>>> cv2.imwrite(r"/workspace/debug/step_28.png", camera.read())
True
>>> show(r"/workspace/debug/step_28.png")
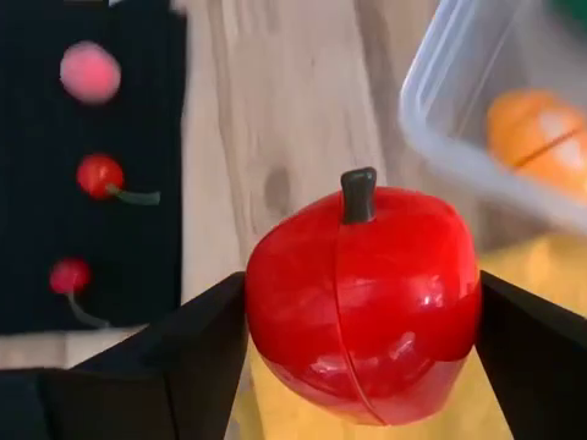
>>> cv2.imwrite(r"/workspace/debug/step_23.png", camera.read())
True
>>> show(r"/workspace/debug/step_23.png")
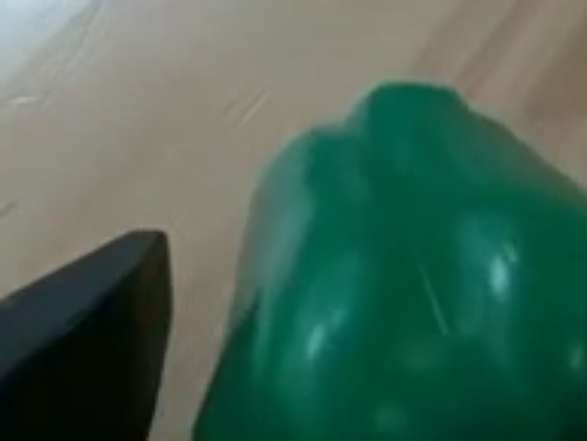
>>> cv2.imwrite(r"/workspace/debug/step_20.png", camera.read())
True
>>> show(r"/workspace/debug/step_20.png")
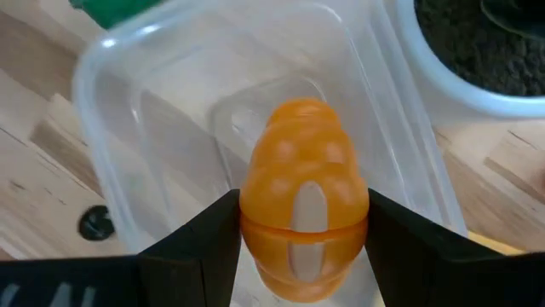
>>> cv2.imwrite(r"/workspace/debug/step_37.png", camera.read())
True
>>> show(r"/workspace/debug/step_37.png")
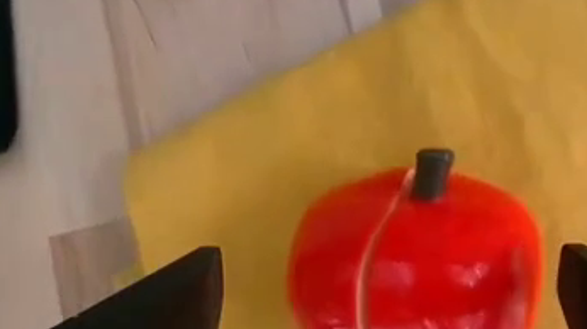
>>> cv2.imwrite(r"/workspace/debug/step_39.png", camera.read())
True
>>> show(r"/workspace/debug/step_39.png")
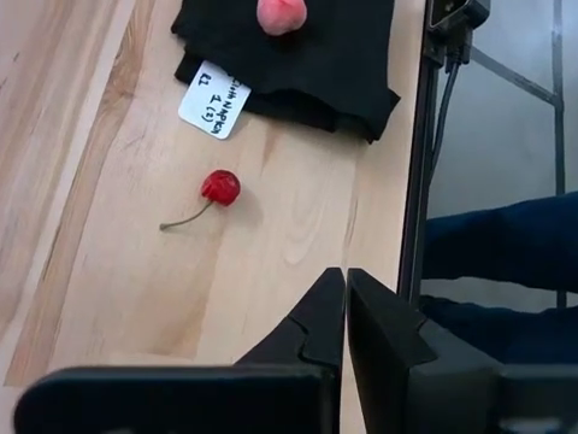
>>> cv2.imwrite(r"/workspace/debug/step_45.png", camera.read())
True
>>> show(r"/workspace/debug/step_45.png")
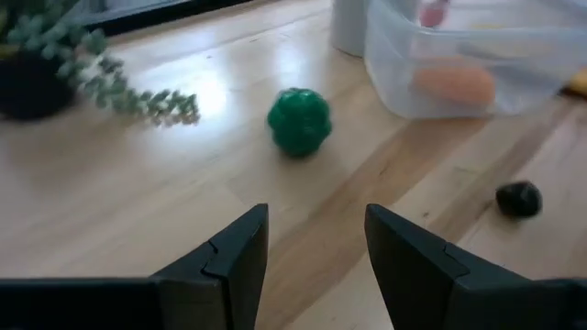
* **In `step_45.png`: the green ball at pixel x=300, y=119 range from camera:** 204mm
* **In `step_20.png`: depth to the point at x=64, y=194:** 207mm
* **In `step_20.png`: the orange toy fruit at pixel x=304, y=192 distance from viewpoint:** 78mm
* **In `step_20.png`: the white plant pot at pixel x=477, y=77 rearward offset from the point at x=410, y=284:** 34mm
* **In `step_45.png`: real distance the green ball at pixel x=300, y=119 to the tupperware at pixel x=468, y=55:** 129mm
